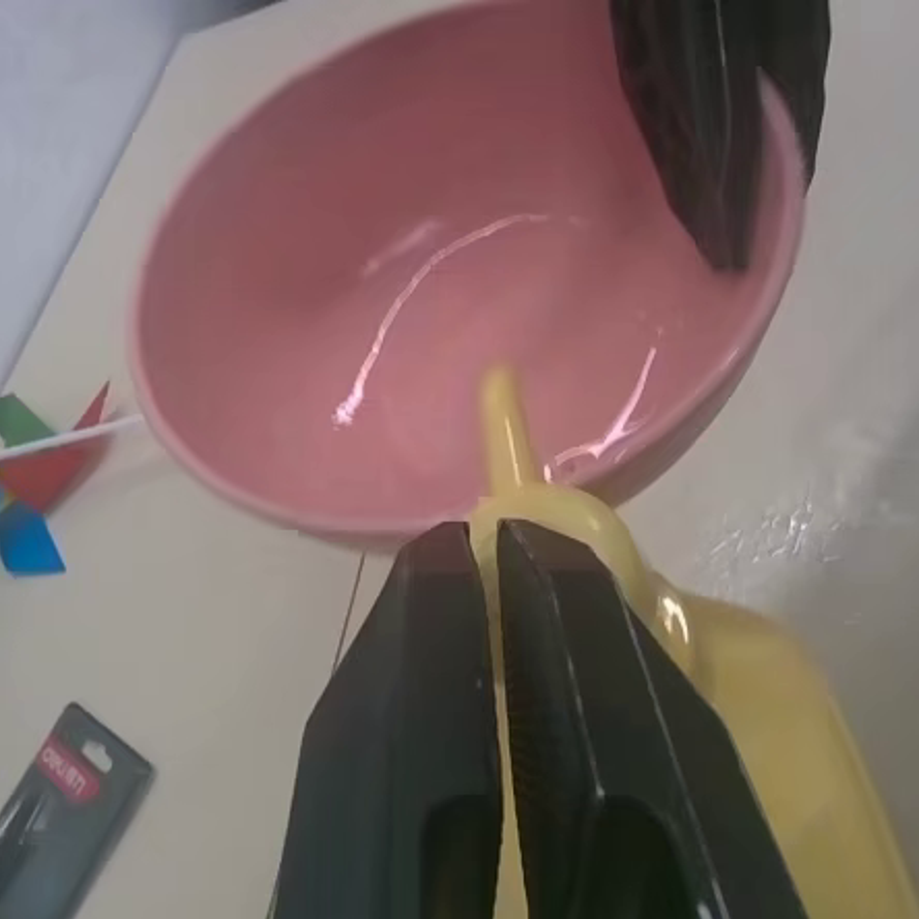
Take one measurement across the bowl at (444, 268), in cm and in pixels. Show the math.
Real size: about 12.2 cm
Edge pixels: (132, 325), (802, 203)
Size in pixels = sqrt((802 - 132)^2 + (325 - 203)^2) = 681 px
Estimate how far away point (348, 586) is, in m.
0.34
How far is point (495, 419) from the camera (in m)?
0.12
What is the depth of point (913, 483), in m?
0.26
